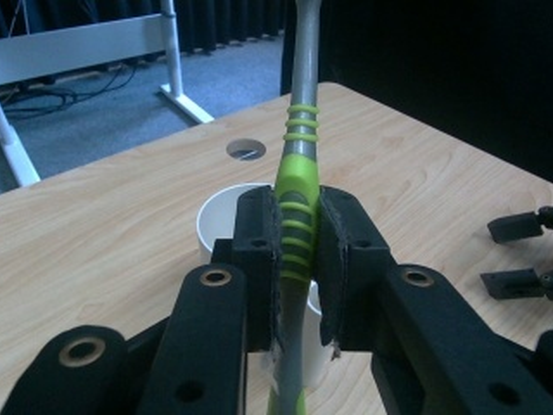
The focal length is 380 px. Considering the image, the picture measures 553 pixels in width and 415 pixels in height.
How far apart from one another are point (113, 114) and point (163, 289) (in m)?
1.487

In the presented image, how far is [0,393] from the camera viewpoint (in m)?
0.237

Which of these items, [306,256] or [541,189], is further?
[541,189]

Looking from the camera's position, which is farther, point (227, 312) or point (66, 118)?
point (66, 118)

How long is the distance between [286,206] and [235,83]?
6.066ft

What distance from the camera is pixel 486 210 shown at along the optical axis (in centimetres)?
41.9

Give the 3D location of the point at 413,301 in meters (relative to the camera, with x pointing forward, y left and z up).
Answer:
(0.067, -0.024, -0.017)

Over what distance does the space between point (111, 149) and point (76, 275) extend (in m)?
1.211

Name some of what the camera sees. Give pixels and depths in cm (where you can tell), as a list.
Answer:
- toothbrush (299, 130): 10.8 cm
- mug (227, 215)

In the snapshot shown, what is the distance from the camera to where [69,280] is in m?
0.305

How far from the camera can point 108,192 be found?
389 mm

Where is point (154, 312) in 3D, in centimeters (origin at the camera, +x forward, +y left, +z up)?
(29.1, 9.6, -8.2)

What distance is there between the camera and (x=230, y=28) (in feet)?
7.025

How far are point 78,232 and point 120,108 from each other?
57.56 inches

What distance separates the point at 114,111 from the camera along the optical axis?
160.6 centimetres

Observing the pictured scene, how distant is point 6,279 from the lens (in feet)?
0.988

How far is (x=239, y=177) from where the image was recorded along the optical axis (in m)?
0.424

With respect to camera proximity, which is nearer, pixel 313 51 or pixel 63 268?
pixel 313 51
